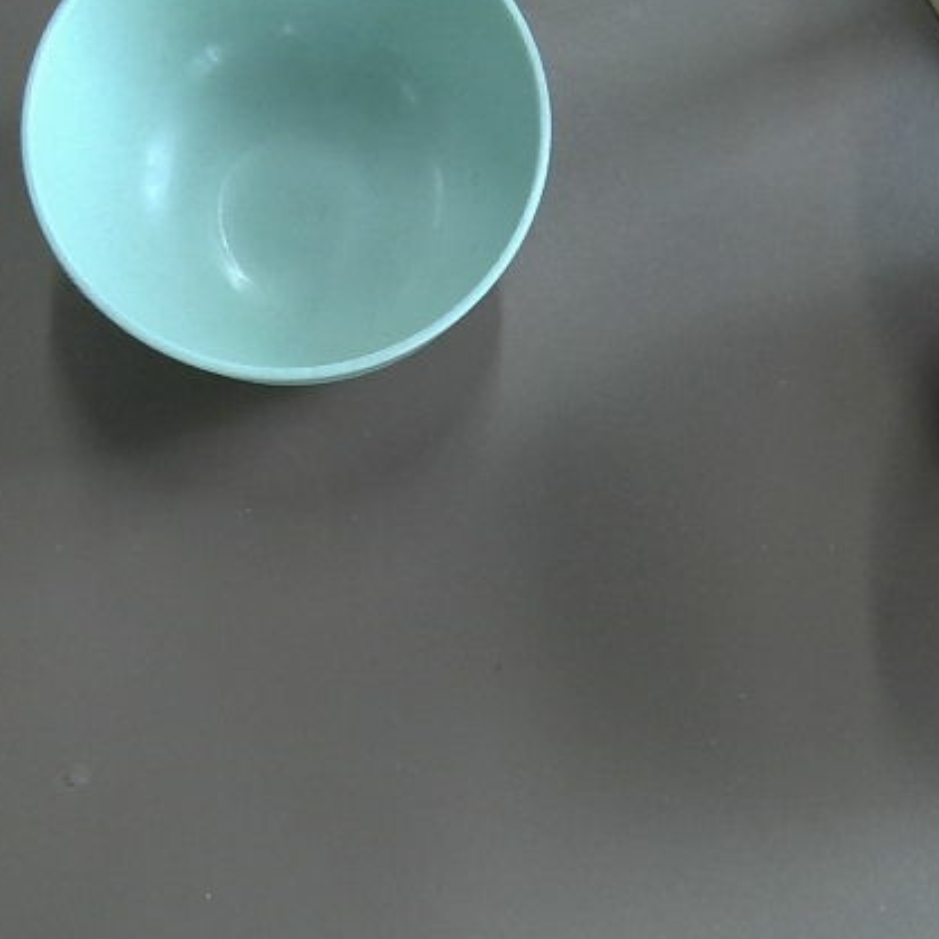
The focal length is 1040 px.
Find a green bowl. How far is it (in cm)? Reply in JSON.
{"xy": [285, 180], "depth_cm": 31.2}
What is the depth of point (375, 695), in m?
0.301
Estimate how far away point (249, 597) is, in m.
0.304
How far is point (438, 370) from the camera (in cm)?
31.4
